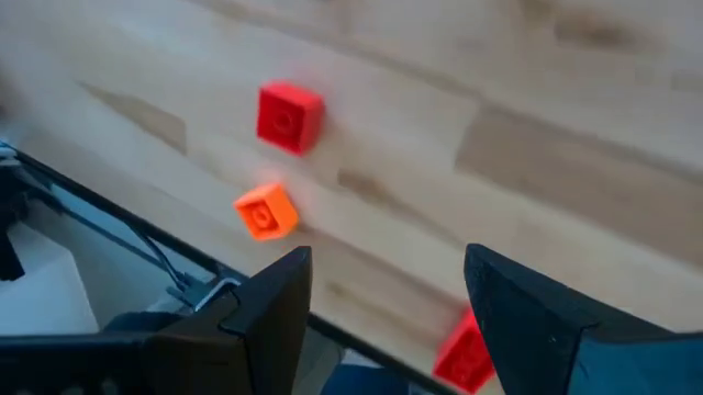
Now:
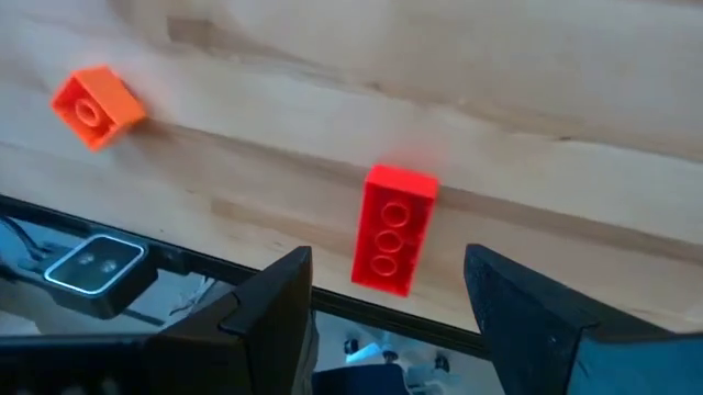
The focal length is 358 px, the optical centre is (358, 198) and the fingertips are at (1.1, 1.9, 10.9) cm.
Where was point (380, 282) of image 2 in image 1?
[456, 382]
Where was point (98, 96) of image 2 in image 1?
[271, 206]
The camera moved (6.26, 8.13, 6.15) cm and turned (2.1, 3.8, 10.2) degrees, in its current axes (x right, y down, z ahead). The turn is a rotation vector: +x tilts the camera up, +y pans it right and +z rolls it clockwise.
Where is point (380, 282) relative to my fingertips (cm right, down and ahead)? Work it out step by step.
Same point in image 1: (456, 382)
Lens distortion: small
With the camera's turn undone = (456, 382) rotated by (-2.1, -3.8, -10.2) degrees = (465, 377)
Disparity in y = 377 - 282 = 95 px
Pixels from centre = 377 - 198 = 179 px
Depth = (focal length × move down - pixels from centre × move ahead) / disparity = (358 × 8.13 - 179 × 6.15) / 95 = (2910.54 - 1100.85) / 95 = 1809.69 / 95 = 19.0 cm
Right of the camera = (x - centre x) × depth / focal length = (380 - 358) × 19.0 / 358 = 1.2 cm
Down from the camera = (y - centre y) × depth / focal length = (282 - 198) × 19.0 / 358 = 4.5 cm
From the fingertips = (right, down, depth) - fingertips = (1.2, 4.5, 19.0) - (1.1, 1.9, 10.9) = (0.1, 2.6, 8.1) cm
Between the fingers? no
